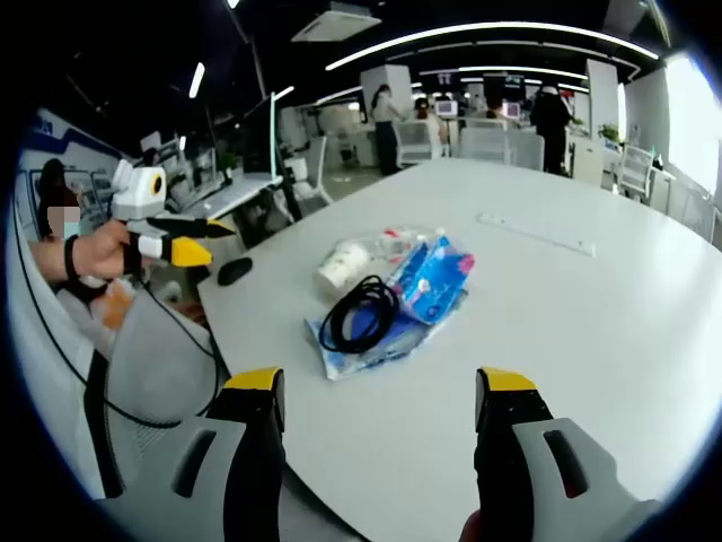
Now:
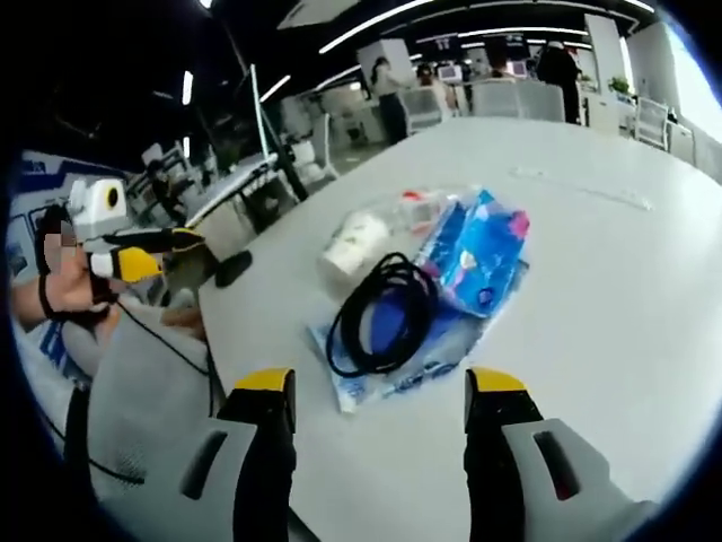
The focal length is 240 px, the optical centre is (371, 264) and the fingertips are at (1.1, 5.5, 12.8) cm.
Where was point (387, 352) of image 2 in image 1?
[361, 340]
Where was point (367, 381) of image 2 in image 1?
[346, 358]
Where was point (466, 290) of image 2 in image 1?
[420, 306]
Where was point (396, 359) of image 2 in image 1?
[367, 345]
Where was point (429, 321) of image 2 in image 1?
[391, 321]
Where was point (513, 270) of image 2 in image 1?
[455, 295]
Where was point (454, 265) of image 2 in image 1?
[412, 288]
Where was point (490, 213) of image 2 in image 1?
[445, 254]
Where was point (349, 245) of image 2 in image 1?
[338, 265]
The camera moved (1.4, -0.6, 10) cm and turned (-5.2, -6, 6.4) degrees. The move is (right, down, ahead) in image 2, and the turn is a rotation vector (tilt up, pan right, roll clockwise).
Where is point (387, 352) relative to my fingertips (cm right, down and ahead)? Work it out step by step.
Same point in image 1: (361, 340)
Lens distortion: small
With the camera's turn undone = (361, 340) rotated by (5.2, 6, -6.4) degrees = (393, 316)
Parallax in y = 316 - 352 = -36 px
Pixels from centre = 316 - 264 = 52 px
Depth = (focal length × move down - pixels from centre × move ahead) / parallax = (240 × (-0.6) - 52 × 10) / (-36) = (-144 - 520) / (-36) = -664 / (-36) = 18.4 cm
Right of the camera ≈ 1.3 cm
Down from the camera ≈ 7.1 cm
Offset = (right, down, depth) - fingertips = (1.3, 7.1, 18.4) - (1.1, 5.5, 12.8) = (0.2, 1.6, 5.6) cm
Between the fingers? no
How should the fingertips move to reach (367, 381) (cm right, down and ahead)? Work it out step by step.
Same point in image 1: (346, 358)
Lens distortion: small
With the camera's turn undone = (346, 358) rotated by (5.2, 6, -6.4) degrees = (381, 334)
Parallax in y = 334 - 381 = -47 px
Pixels from centre = 334 - 264 = 70 px
Depth = (focal length × move down - pixels from centre × move ahead) / parallax = (240 × (-0.6) - 70 × 10) / (-47) = (-144 - 700) / (-47) = -844 / (-47) = 18.0 cm
Right of the camera ≈ -0.4 cm
Down from the camera ≈ 9.5 cm
Offset = (right, down, depth) - fingertips = (-0.4, 9.5, 18.0) - (1.1, 5.5, 12.8) = (-1.5, 4.0, 5.2) cm
Between the fingers? no
